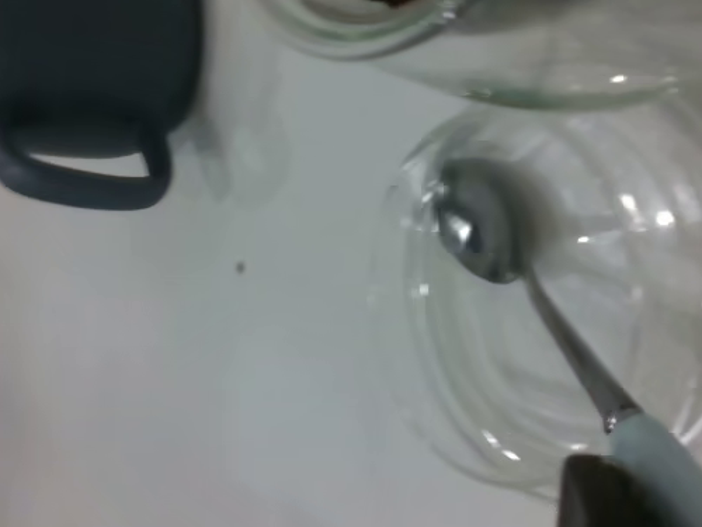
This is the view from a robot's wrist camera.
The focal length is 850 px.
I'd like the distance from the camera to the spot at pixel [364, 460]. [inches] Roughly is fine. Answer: Around 10 in
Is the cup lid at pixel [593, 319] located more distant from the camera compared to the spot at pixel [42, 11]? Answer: No
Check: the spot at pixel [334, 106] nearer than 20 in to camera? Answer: Yes
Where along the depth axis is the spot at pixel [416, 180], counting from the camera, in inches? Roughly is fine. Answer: Around 8 in
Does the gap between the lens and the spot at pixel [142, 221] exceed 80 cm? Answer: No
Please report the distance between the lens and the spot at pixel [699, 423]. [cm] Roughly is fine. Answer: Around 16 cm
